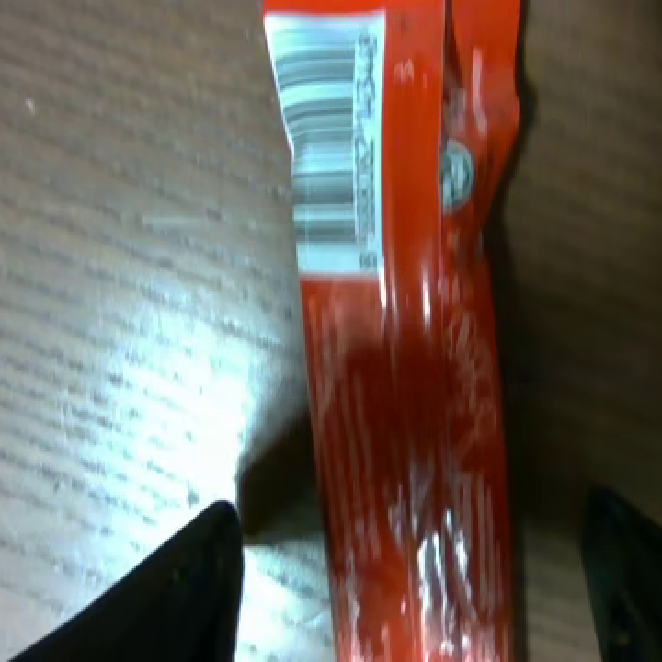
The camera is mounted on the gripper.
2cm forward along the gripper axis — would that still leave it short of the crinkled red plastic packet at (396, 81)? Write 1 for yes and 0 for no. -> 0
